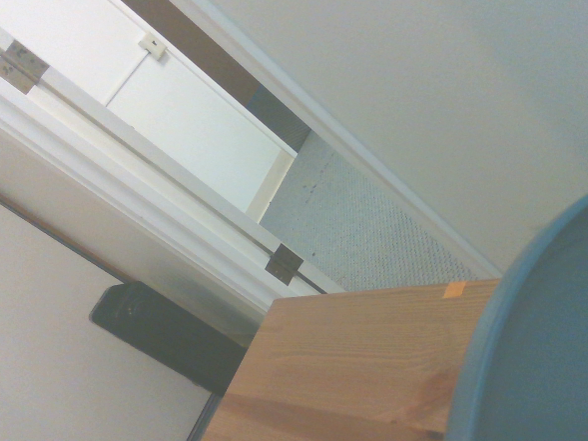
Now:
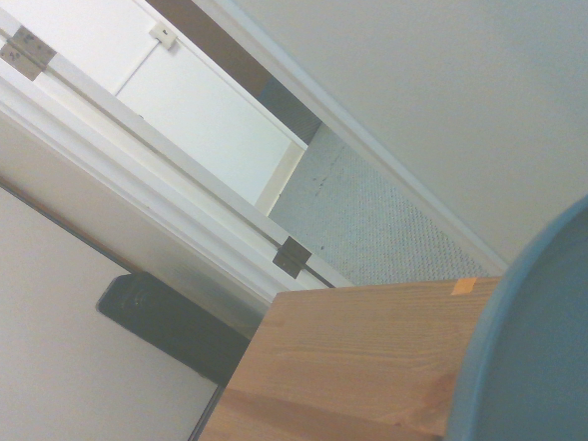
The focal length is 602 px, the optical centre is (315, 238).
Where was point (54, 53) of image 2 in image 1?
[47, 66]
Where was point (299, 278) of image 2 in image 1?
[292, 285]
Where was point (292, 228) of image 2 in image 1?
[283, 235]
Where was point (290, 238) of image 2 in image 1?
[281, 245]
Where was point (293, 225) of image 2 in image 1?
[284, 232]
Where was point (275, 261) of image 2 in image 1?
[267, 268]
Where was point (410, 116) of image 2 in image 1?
[400, 127]
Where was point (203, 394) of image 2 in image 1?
[197, 402]
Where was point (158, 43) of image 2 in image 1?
[147, 54]
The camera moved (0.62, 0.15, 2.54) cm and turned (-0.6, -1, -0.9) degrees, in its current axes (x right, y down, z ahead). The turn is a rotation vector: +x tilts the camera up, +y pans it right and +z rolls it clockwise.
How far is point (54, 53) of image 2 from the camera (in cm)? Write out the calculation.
Match in image 1: (47, 66)
Lens distortion: small
With the camera's turn undone = (47, 66) rotated by (0.6, 1, 0.9) degrees = (61, 56)
Disparity in x = 61 - 54 = 7 px, too small to triangulate
Estimated depth ~ 163.4 cm
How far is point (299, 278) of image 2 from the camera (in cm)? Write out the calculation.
Match in image 1: (292, 285)
Lens distortion: small
With the camera's turn undone = (292, 285) rotated by (0.6, 1, 0.9) degrees = (302, 278)
Disparity in x = 302 - 299 = 3 px, too small to triangulate
Estimated depth ~ 196.6 cm
